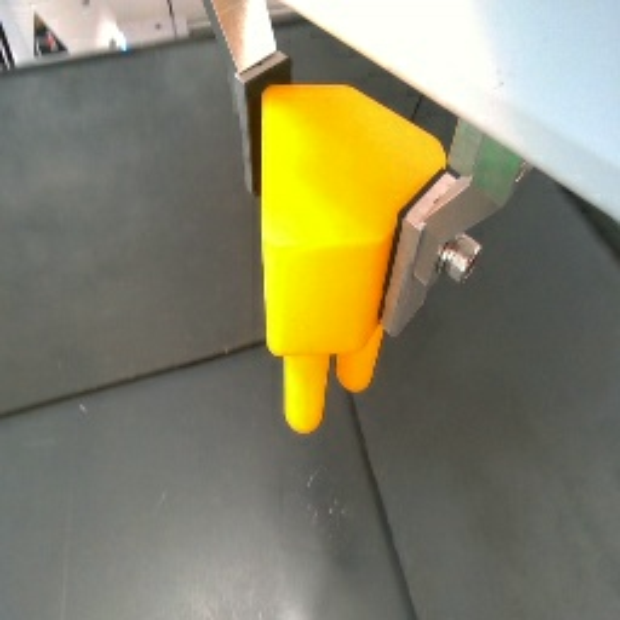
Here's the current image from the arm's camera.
[request] The spot at x=582, y=400 closer than the spot at x=194, y=81? Return JSON.
[reply] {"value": true}
[request] Estimate the camera's range to the spot at x=412, y=335. (Unit: centimeters) Return JSON.
[reply] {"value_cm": 31.1}
[request] How far off is the spot at x=408, y=144 from whoever took this picture in centimeters? Return JSON.
[reply] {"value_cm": 12.8}
[request] How far does the camera sit from the spot at x=311, y=524 in centimeters? Return JSON.
[reply] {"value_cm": 30.3}
